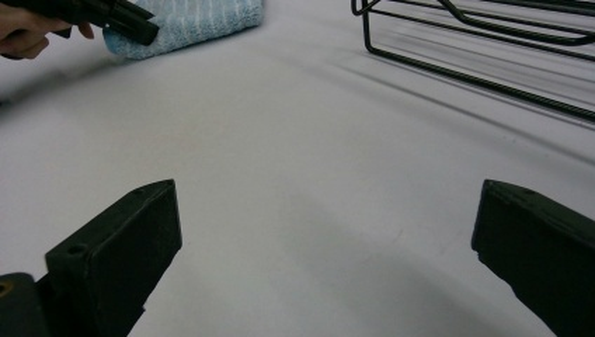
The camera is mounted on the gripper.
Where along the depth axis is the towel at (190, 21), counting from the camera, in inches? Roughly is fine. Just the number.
12
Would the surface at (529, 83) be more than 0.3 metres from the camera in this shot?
no
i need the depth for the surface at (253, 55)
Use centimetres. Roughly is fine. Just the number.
27
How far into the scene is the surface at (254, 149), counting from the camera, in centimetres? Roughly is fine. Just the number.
20
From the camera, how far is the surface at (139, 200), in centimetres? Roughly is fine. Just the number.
8
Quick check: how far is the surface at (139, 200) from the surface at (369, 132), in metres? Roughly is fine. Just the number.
0.14
